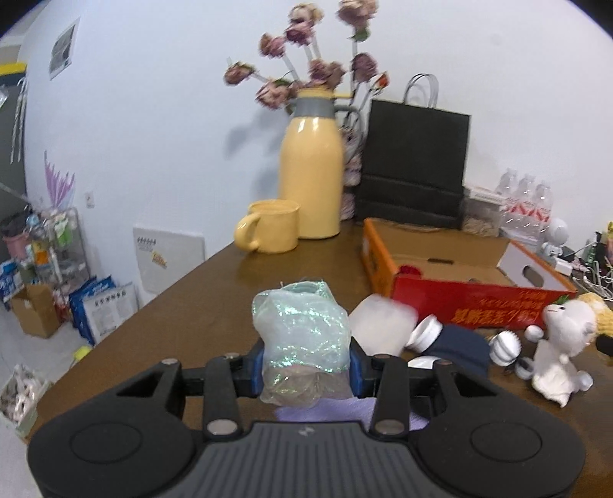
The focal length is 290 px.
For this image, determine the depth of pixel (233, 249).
Around 51.3 centimetres.

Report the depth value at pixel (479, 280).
Around 45.4 centimetres.

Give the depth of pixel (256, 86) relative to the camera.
Around 72.1 centimetres.

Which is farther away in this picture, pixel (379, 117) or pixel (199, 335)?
Pixel (379, 117).

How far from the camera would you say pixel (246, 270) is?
Around 44.5 centimetres.

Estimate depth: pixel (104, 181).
Around 105.4 centimetres.

